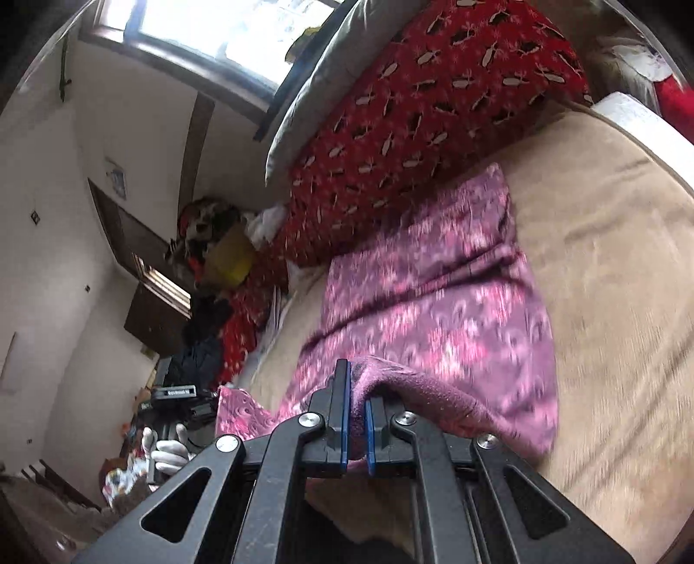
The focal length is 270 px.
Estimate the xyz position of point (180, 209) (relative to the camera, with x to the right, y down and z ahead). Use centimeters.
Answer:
(-121.1, -62.0, 155.6)

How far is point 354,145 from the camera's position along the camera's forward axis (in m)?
0.545

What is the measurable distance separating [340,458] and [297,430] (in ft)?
0.052

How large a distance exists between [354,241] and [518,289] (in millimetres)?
646

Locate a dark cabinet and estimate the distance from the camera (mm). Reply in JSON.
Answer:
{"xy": [148, 286], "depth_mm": 3512}

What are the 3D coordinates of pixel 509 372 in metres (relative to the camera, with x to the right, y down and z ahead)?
(0.119, 0.056, 0.169)

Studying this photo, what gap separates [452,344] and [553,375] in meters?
0.105

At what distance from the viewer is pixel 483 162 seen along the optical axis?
0.409 m

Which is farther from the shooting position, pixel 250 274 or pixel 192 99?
pixel 250 274

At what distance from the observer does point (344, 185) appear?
655 mm

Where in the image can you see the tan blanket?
[607,260]

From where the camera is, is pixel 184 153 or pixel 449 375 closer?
pixel 449 375

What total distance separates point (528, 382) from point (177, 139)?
1.631 meters

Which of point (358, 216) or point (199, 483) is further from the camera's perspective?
point (358, 216)

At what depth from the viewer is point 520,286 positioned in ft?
0.693

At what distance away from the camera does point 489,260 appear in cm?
25.7

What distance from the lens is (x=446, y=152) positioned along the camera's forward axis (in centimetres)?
48.2

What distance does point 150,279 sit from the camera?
3492mm

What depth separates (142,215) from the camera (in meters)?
1.791
